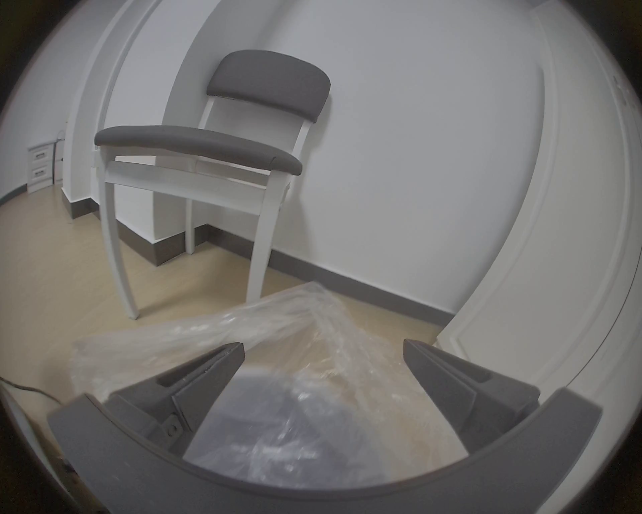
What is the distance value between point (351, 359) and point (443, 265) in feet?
1.746

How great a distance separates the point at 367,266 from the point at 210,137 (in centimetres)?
64.4

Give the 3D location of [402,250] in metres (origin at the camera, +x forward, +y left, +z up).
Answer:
(0.639, -0.317, 0.028)

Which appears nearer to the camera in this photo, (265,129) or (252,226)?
(265,129)

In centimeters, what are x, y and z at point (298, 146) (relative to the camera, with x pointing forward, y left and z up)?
(49.2, 7.4, 35.4)

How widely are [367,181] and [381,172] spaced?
0.190 ft

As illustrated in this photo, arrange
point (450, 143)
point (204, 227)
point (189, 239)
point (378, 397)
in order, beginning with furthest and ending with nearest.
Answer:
point (204, 227) > point (189, 239) > point (450, 143) > point (378, 397)

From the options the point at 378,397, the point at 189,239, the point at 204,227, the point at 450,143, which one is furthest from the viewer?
the point at 204,227

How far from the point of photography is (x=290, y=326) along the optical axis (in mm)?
509

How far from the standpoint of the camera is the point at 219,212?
0.672 meters

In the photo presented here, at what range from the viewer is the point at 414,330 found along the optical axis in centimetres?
67.6

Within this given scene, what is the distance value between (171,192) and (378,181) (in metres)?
0.574

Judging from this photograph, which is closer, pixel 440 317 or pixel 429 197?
pixel 429 197

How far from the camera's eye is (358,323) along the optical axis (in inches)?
24.48

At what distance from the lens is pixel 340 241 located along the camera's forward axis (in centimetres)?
66.1

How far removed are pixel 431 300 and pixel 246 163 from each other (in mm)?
856

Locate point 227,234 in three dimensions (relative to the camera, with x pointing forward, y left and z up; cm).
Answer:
(70.5, 41.4, 10.1)

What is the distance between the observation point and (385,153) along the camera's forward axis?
511mm

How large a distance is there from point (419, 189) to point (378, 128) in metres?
0.254

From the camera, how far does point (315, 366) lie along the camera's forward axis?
0.417m

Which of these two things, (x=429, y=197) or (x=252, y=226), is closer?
(x=429, y=197)

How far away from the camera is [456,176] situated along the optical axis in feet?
1.622

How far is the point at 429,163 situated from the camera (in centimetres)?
49.7
